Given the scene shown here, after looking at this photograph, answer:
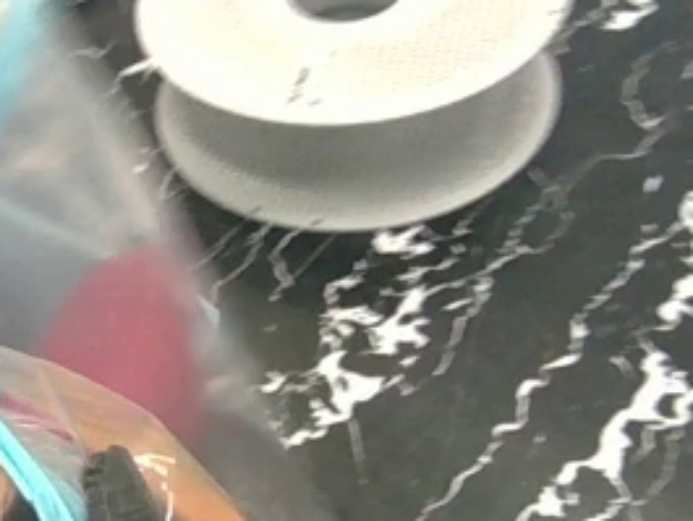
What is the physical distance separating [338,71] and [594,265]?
0.451 feet

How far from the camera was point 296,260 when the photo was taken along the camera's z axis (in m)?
0.525

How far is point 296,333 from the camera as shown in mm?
496

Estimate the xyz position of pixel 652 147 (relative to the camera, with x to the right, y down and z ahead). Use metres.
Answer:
(0.136, -0.051, 0.567)

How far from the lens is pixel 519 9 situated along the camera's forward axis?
0.533 m

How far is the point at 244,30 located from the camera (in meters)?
0.534

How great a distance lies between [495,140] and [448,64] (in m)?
0.061

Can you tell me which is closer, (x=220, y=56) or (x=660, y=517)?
(x=660, y=517)

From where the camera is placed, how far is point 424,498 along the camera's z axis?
441 millimetres

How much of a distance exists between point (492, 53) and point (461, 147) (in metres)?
0.050

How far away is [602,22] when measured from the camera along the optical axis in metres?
0.632

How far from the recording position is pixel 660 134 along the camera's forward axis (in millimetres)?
573

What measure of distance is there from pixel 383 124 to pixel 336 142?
2.3 centimetres

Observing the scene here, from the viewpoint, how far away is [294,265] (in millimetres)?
523

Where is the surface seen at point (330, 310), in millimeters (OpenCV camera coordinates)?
(-9, 22, 505)
